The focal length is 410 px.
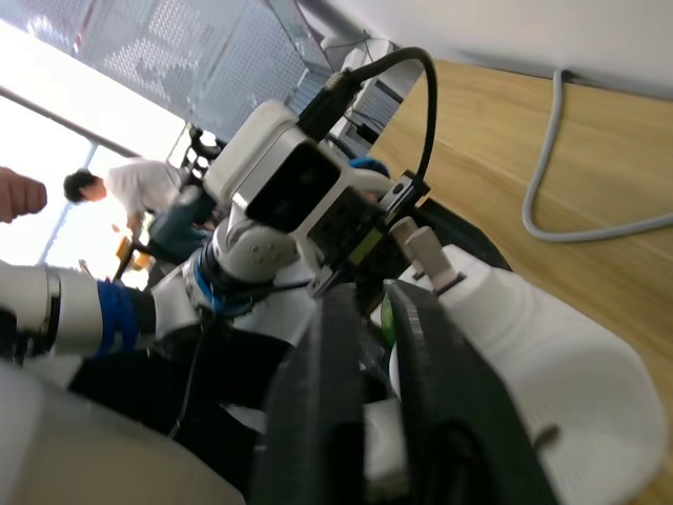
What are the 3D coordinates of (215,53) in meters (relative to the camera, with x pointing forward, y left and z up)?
(1.314, 0.393, 0.643)

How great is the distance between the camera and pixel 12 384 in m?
0.239

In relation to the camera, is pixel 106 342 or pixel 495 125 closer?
pixel 106 342

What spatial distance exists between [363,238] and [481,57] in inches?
19.30

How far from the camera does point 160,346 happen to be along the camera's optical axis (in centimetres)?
35.7

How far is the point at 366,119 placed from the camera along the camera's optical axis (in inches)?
37.12

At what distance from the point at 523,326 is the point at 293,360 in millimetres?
58

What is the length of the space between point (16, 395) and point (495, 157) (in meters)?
0.460

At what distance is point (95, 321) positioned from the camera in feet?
1.023

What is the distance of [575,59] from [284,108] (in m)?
0.349

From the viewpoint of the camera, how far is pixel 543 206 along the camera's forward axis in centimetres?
37.7

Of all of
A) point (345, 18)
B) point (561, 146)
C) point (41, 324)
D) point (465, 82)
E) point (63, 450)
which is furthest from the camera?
point (345, 18)

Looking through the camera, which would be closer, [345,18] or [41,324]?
[41,324]

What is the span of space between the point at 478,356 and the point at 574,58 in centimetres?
42.9

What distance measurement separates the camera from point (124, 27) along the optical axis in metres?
1.250

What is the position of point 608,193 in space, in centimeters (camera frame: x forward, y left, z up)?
(33.3, -22.3, 4.9)

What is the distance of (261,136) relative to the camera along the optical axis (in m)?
0.176

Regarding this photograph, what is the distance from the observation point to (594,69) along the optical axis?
0.382 m

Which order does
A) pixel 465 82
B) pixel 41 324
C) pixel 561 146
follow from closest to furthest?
pixel 41 324, pixel 561 146, pixel 465 82

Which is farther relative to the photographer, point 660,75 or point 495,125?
point 495,125

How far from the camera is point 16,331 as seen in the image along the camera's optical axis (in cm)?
27.1

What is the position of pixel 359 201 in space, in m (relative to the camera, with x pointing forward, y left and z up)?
(0.198, -0.011, 0.024)

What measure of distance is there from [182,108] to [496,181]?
1.286m
